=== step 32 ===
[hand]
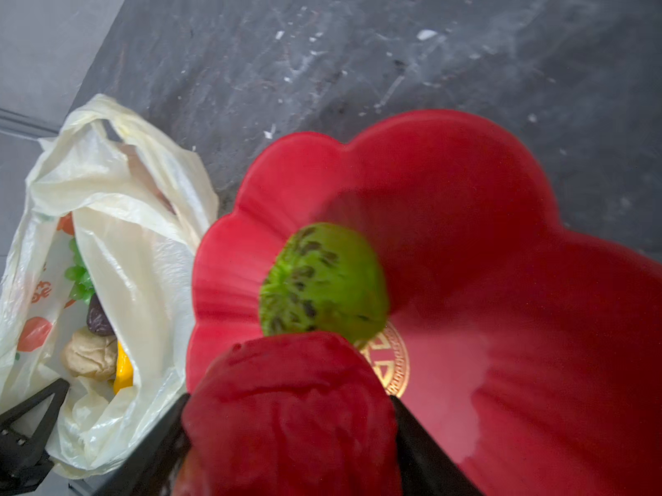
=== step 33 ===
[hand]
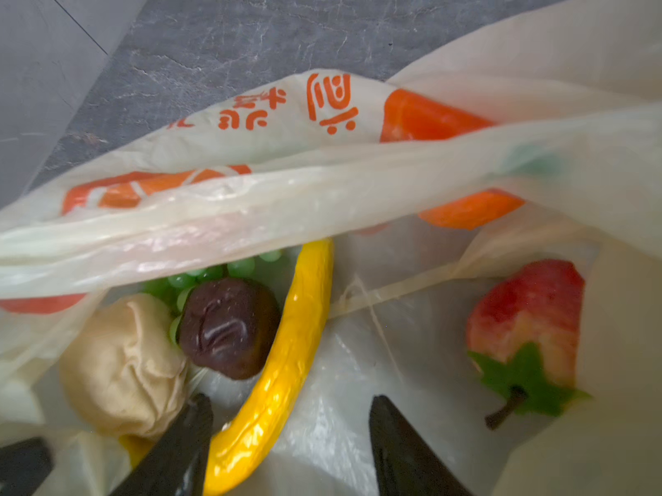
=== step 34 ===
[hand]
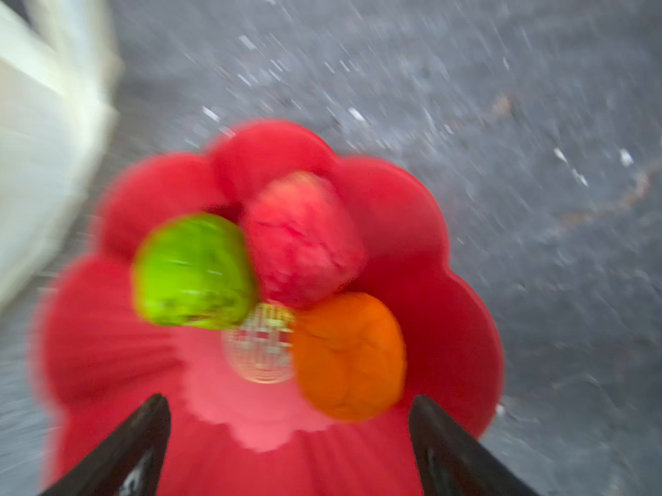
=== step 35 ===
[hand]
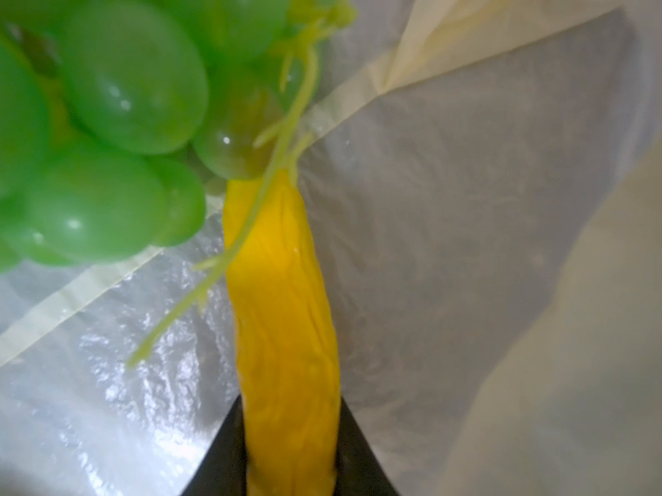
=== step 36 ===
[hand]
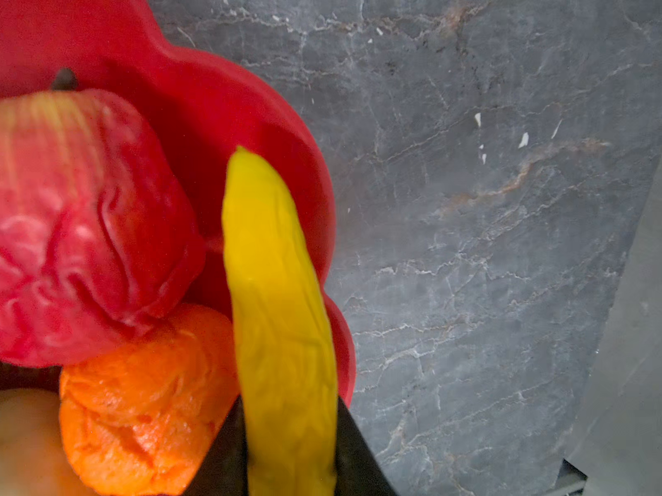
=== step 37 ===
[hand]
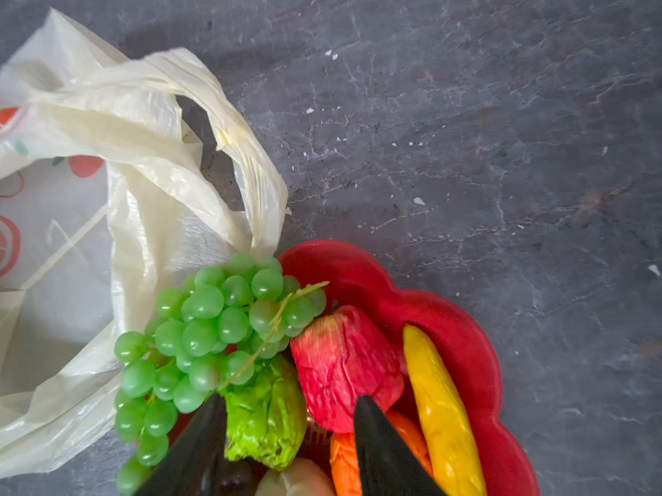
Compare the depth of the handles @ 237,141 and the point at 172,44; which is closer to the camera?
It looks like the handles @ 237,141 is nearer.

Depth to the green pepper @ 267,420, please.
Somewhere near 16.5 cm.

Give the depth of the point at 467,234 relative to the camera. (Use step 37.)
That's 23.8 cm.

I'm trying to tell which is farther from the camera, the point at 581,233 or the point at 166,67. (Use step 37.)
It would be the point at 581,233.

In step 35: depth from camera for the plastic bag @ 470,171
That's 9.2 cm.

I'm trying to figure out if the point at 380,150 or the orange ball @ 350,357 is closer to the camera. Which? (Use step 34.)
That's the orange ball @ 350,357.

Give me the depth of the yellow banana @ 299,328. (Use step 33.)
Depth: 15.1 cm.

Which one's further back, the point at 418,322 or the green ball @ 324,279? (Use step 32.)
The point at 418,322, I'd say.

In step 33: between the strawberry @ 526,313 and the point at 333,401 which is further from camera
The point at 333,401 is further away.

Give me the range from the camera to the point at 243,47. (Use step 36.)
About 12.3 cm.

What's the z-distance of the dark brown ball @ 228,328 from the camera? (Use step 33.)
Depth: 14.1 cm.

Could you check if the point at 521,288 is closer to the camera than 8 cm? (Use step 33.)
no

